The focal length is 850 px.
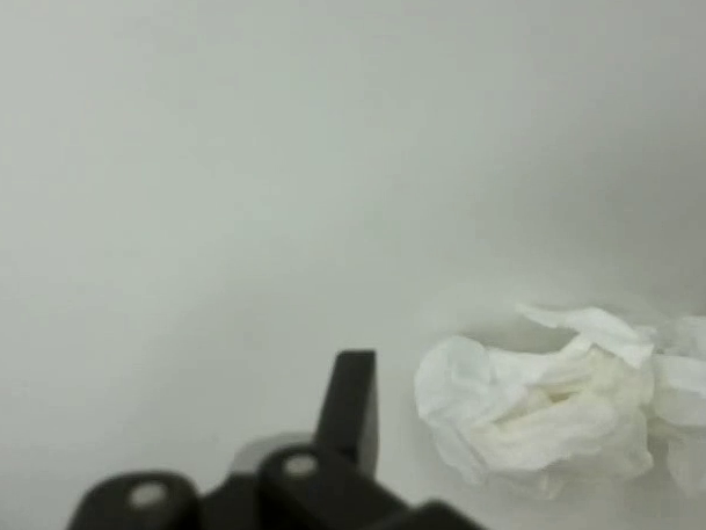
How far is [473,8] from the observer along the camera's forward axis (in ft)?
0.562

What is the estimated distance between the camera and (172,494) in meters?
0.110

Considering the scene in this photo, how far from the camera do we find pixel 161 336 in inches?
8.95

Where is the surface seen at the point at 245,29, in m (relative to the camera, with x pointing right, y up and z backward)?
(-0.021, 0.048, -0.178)

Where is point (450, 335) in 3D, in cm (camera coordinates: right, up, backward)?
(2.6, -1.9, -22.2)

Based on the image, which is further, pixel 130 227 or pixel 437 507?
pixel 130 227

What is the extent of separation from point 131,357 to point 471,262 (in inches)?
3.70

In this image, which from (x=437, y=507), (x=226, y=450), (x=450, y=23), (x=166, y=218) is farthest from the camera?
(x=226, y=450)

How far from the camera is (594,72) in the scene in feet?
0.581

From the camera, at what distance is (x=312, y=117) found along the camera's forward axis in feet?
0.617

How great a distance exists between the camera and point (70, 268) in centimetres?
21.7

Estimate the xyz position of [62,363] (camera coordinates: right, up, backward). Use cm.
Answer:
(-7.6, -2.6, -23.5)

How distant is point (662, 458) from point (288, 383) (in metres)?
0.113

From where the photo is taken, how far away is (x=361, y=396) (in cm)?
13.8

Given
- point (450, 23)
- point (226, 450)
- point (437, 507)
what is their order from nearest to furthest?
point (437, 507), point (450, 23), point (226, 450)

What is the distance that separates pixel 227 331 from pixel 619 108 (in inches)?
4.43

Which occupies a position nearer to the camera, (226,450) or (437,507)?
(437,507)

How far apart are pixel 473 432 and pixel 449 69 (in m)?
0.108

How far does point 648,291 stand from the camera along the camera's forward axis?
0.209 m

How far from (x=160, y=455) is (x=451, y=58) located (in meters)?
0.145

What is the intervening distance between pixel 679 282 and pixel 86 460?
0.175 metres

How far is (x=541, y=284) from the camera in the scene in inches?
8.28

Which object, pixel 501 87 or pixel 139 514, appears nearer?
pixel 139 514
